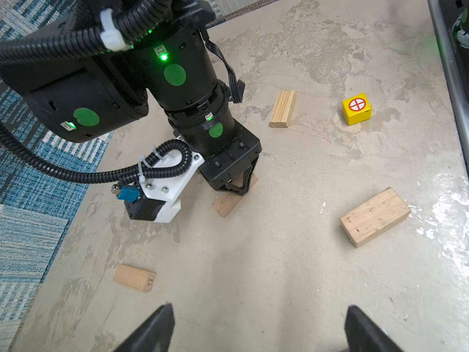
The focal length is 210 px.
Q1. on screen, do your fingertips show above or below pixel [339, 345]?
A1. above

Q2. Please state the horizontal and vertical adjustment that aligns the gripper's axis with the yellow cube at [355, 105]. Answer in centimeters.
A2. right by 13.3 cm / up by 4.5 cm

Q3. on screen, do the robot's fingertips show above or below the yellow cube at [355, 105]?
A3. below

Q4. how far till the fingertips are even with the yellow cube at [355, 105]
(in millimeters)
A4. around 224 mm

